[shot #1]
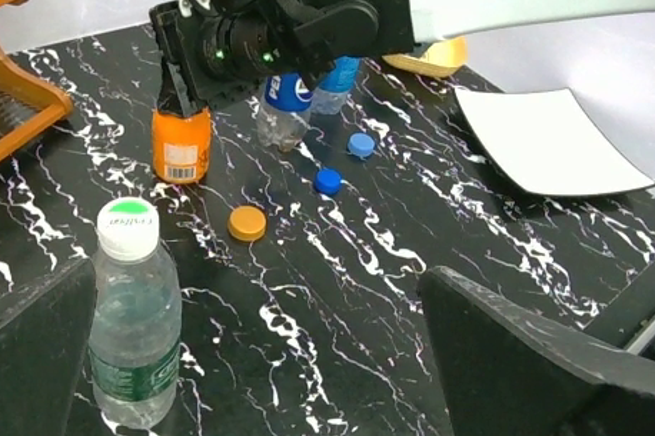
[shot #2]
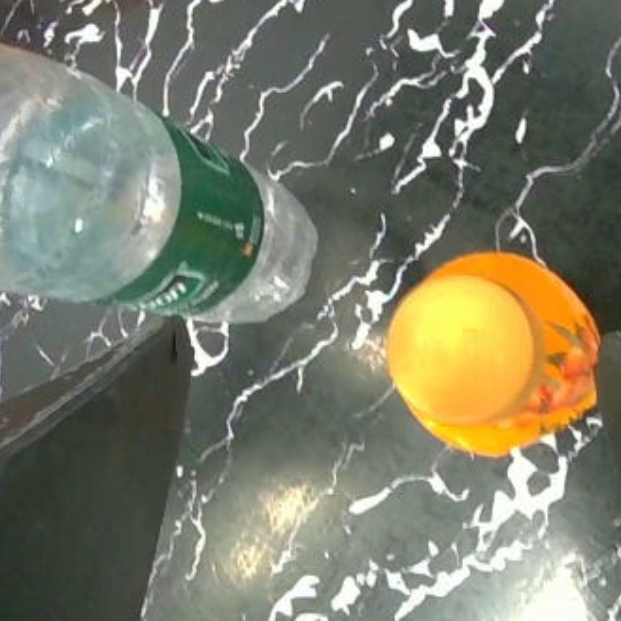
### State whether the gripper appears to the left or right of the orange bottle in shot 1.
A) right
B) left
A

